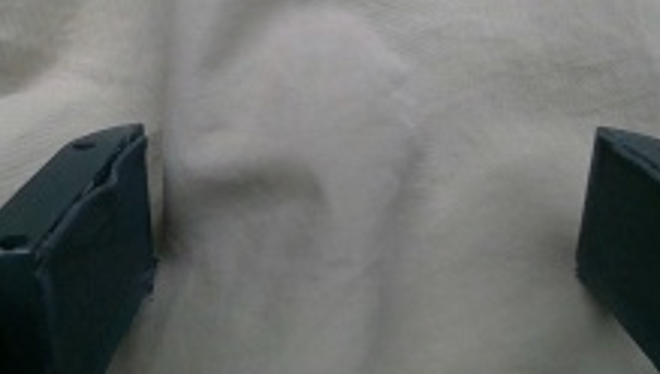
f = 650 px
1. Between the surface at (173, 312) and the surface at (230, 70), which is at greater depth?
the surface at (230, 70)
2. The surface at (203, 134): how much farther than the surface at (206, 336)? Roughly is fine. Say it as you would aloud.
twenty-six millimetres
3. 200 millimetres — is the surface at (429, 79) closer than that to the camera?
yes
4. Could you estimate how far the surface at (553, 110) is from the camera? Roughly is fine. Say it as you would aloud.
one hundred twenty-seven millimetres
